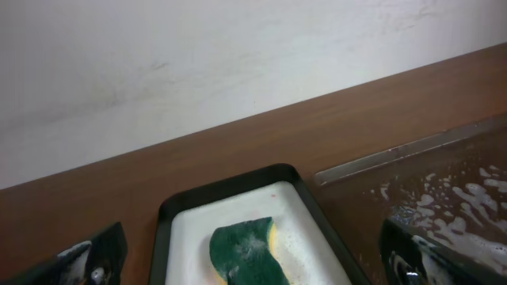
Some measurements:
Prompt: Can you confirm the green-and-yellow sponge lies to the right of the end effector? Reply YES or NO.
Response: NO.

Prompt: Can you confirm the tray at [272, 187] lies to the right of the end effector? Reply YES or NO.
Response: YES.

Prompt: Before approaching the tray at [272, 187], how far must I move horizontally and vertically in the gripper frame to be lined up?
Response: 2.6 cm right, then 14.5 cm down.

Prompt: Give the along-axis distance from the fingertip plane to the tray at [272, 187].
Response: 23.1 cm.

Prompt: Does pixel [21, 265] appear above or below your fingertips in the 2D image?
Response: Below.

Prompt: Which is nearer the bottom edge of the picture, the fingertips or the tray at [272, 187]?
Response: The fingertips.

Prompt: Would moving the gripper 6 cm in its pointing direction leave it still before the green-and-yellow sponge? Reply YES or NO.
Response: YES.

